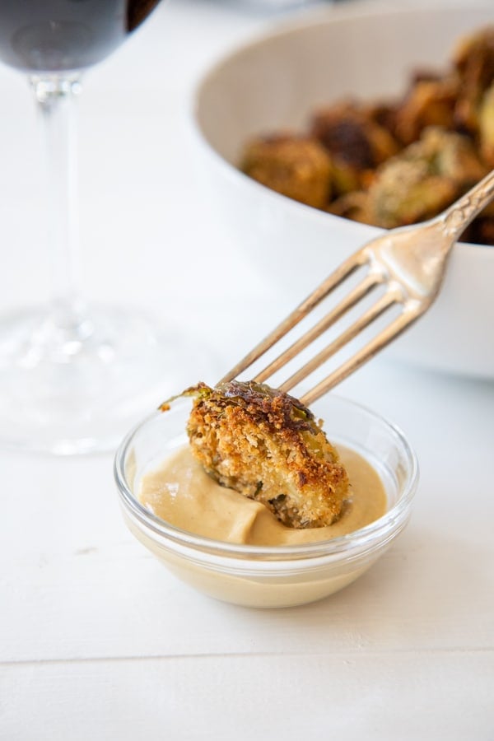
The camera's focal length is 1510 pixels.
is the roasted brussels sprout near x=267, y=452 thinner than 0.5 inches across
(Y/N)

N

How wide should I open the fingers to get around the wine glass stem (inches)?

0.3

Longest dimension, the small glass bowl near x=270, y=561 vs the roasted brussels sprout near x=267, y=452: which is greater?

small glass bowl

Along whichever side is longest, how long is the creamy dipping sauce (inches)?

2.4

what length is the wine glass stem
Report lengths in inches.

3.2

